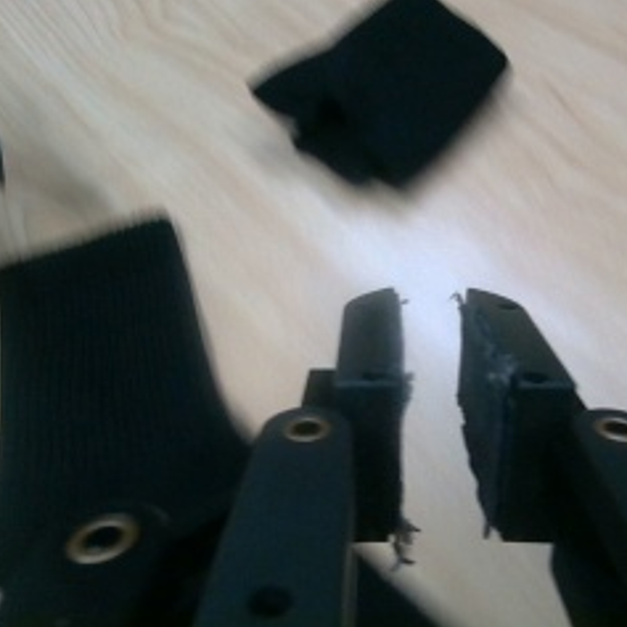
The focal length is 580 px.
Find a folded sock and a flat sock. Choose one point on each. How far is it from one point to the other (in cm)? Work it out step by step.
Folded sock: pixel (387, 83), depth ≈ 24.2 cm
Flat sock: pixel (96, 382), depth ≈ 20.8 cm
Offset in the image plane ≈ 16.2 cm
Depth offset = 24.2 − 20.8 = 3.4 cm
Straight-line distance = √(offset in the image plane² + depth offset²) = √(16.2² + 3.4²) = 16.6 cm
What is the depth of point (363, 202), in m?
0.247
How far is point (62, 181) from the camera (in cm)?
26.6
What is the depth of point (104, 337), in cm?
21.7
